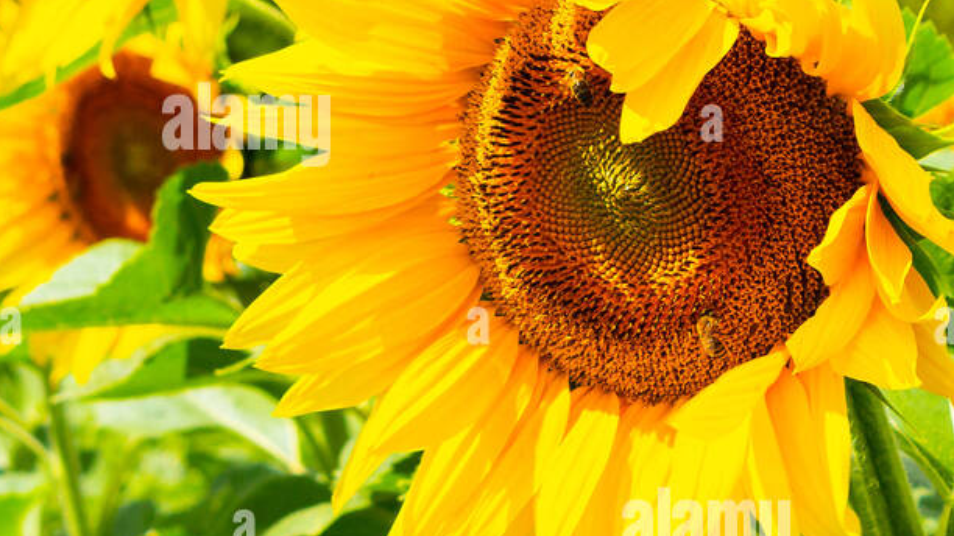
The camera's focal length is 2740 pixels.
width across the sunflower center disc at pixel (646, 209) (inches):
5.1
